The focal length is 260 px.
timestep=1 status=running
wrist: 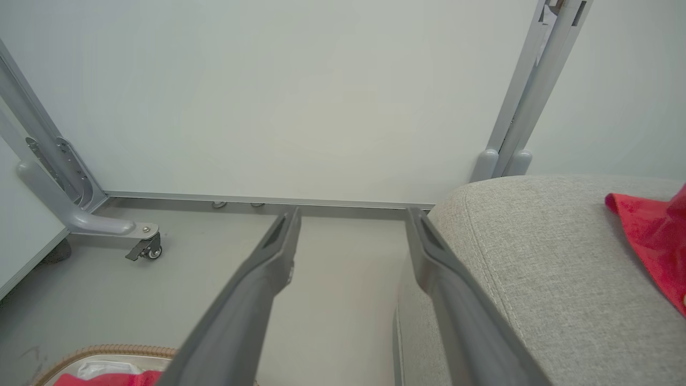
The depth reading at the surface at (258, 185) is 624 mm.
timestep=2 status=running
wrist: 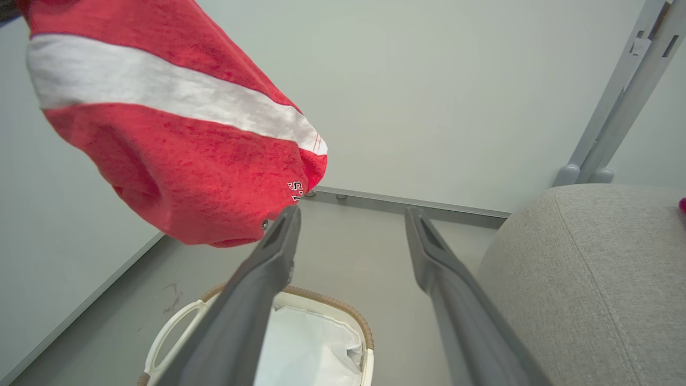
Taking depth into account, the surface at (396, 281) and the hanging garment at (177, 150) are 552 mm apart.
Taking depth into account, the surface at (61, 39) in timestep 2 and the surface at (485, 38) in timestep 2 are 570 mm apart.
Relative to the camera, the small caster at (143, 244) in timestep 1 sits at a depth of 567 mm.
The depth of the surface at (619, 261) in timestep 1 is 179 mm.
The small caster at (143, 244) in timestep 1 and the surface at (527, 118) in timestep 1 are 832 mm apart.
